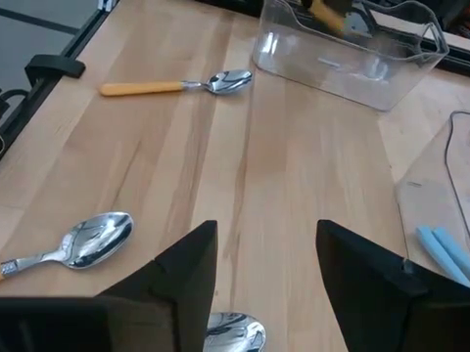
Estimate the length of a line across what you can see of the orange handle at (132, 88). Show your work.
Actual size ≈ 9.4 cm
Edges: (100, 90), (181, 85)
Size in the image = √((181 − 100)² + (90 − 85)²) = 81 px
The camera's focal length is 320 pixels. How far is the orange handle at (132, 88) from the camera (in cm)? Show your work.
Depth = focal length × actual size / size in the image = 320 × 9.4 / 81 = 37.1 cm
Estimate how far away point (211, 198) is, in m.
0.311
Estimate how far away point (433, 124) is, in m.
0.477
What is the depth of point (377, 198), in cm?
36.1
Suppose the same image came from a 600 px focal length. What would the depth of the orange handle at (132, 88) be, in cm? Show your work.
Depth = focal length × actual size / size in the image = 600 × 9.4 / 81 = 69.6 cm
